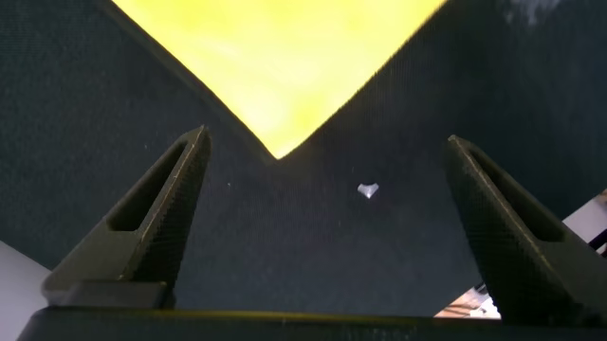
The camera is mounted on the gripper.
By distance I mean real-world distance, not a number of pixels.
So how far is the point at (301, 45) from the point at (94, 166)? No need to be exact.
Best guess: 19 cm.

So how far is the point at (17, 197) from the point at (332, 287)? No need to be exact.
Best guess: 29 cm.

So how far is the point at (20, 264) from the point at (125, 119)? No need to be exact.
Best guess: 19 cm.

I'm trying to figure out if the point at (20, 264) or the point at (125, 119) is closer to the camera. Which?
The closer one is the point at (125, 119).

